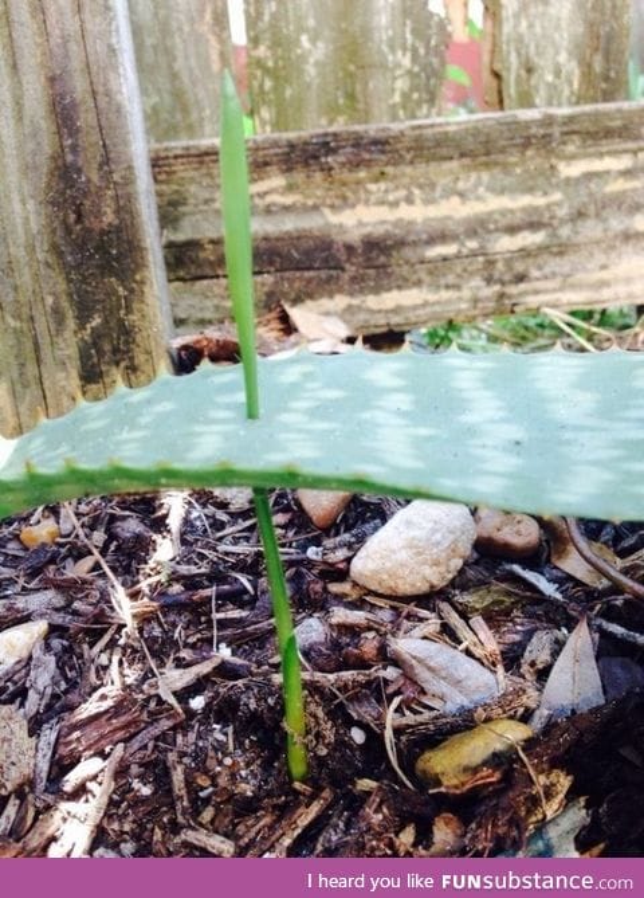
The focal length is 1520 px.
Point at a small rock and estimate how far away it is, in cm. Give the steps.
Position in the image: (416, 549)
Opposite edges: (357, 581), (471, 518)
Apparent size = √((471 - 357)² + (581 - 518)²) = 130 px
Real size ≈ 5.0 cm
Distance from the camera = focal length · real size / apparent size = 1520 · 5.0 / 130 = 58.5 cm
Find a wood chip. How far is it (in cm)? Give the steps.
Position in the image: (208, 842)
Opposite edges: (181, 832), (234, 851)
Apparent size = √((234 - 181)² + (851 - 832)²) = 56 px
Real size ≈ 1.8 cm
Distance from the camera = focal length · real size / apparent size = 1520 · 1.8 / 56 = 48.9 cm
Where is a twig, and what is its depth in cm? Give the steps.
Position in the image: (116, 584)
Opposite edges: (66, 502), (134, 631)
Apparent size = √((134 - 66)² + (631 - 502)²) = 146 px
Real size ≈ 5.7 cm
Distance from the camera = focal length · real size / apparent size = 1520 · 5.7 / 146 = 59.3 cm
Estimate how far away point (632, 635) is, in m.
0.550
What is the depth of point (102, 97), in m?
0.669
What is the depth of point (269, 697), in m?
0.526
